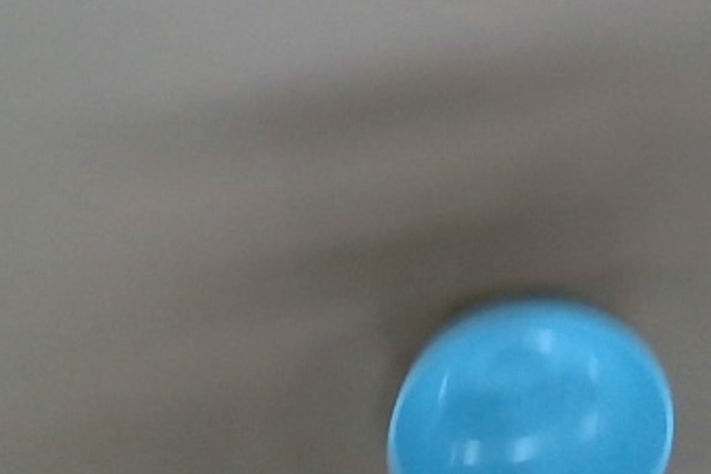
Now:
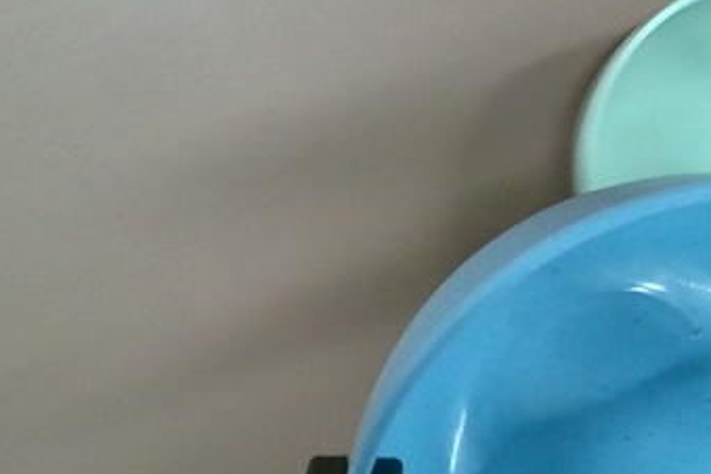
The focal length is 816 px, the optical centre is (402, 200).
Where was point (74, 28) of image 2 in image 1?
out of view
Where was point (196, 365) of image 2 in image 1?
[508, 245]
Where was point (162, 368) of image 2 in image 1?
[480, 241]
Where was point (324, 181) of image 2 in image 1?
[663, 105]
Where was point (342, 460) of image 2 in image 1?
on the gripper
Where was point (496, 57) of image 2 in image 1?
out of view
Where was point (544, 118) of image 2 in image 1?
out of view
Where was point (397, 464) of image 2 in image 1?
on the gripper
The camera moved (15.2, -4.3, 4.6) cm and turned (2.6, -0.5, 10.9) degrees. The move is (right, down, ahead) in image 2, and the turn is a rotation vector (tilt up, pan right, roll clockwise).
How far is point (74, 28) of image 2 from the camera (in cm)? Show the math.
Match in image 1: out of view, so can't triangulate
Estimated depth ≈ 32.0 cm
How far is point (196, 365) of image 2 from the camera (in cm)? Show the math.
Match in image 1: (508, 245)
Lens distortion: small
With the camera's turn undone = (508, 245) rotated by (-2.6, 0.5, -10.9) degrees = (526, 260)
Disparity in x = 526 − 196 = 330 px
Pixels from centre = 526 − 402 = 124 px
Depth = (focal length × move right − pixels from centre × move ahead) / disparity = (816 × 15.2 − 124 × 4.6) / 330 = (12403.2 − 570.4) / 330 = 11832.8 / 330 = 35.9 cm
